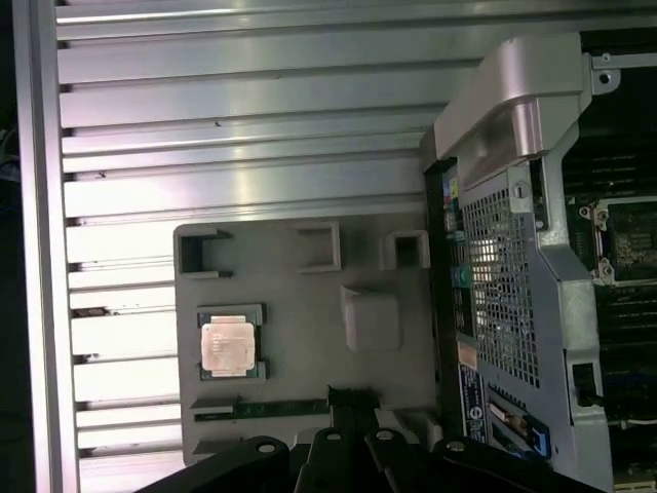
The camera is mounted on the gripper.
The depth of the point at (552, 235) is two hundred five millimetres.
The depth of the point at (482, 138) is two hundred forty-nine millimetres.
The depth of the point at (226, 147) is three hundred fifty-seven millimetres.
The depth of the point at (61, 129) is three hundred fifty-five millimetres.
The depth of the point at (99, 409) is three hundred forty-seven millimetres.
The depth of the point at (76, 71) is three hundred fifty-five millimetres.
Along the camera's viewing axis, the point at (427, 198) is three hundred forty-four millimetres out.
